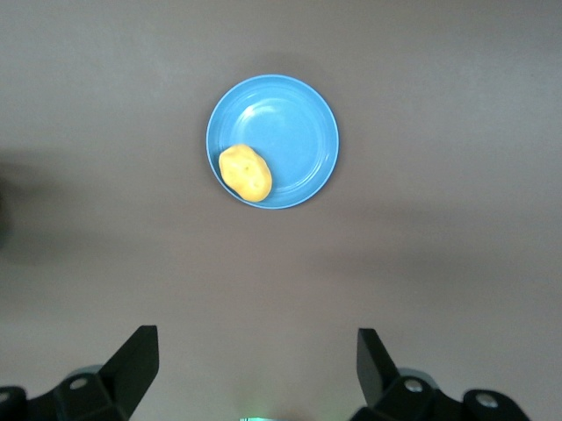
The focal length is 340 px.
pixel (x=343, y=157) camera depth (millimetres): 540
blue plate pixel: (x=299, y=132)
